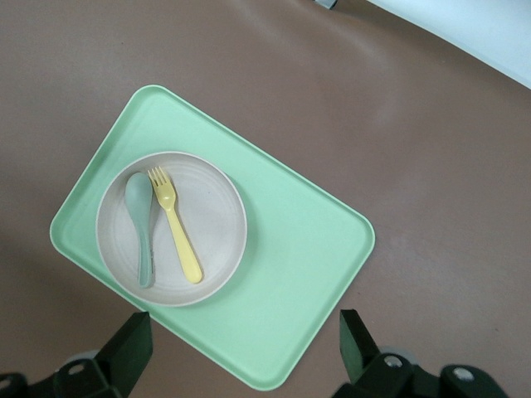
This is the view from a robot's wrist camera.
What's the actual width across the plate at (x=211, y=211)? 196 millimeters
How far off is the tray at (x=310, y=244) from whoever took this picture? 424 millimeters
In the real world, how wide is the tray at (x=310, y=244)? 269 millimeters
